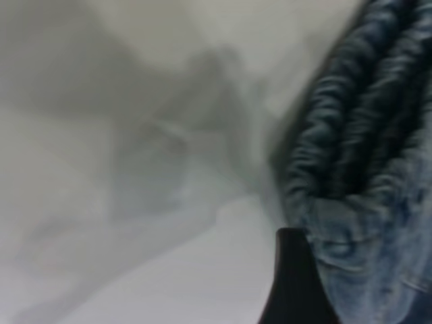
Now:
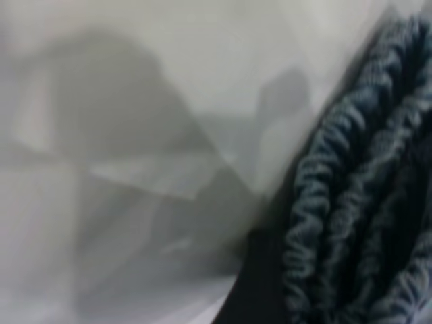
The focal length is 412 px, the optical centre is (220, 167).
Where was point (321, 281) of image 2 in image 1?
[331, 176]
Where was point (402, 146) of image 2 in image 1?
[405, 70]
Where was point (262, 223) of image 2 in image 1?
[286, 134]
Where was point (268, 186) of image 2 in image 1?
[290, 102]
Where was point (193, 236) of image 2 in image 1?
[231, 135]
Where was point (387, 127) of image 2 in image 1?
[389, 56]
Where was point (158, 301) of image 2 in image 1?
[206, 184]
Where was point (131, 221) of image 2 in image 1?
[186, 113]
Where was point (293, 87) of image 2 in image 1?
[309, 15]
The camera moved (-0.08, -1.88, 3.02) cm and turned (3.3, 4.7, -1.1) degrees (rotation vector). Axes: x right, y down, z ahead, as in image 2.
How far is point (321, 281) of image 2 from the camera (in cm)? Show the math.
Same point in image 1: (331, 176)
Lens distortion: small
Corrected for the turn = (331, 176) rotated by (-3.3, -4.7, 1.1) degrees = (295, 201)
Disparity in y = 201 - 281 = -80 px
Pixels from centre = 201 - 167 = 34 px
Depth = (focal length * move down - pixels from centre * move ahead) / disparity = (412 * (-1.88) - 34 * 3.02) / (-80) = (-774.56 - 102.68) / (-80) = -877.24 / (-80) = 11.0 cm
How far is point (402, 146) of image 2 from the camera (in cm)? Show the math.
Same point in image 1: (405, 70)
Lens distortion: small
Corrected for the turn = (405, 70) rotated by (-3.3, -4.7, 1.1) degrees = (365, 101)
Disparity in y = 101 - 146 = -45 px
Pixels from centre = 101 - 167 = -66 px
Depth = (focal length * move down - pixels from centre * move ahead) / disparity = (412 * (-1.88) - (-66) * 3.02) / (-45) = (-774.56 - (-199.32)) / (-45) = -575.24 / (-45) = 12.8 cm
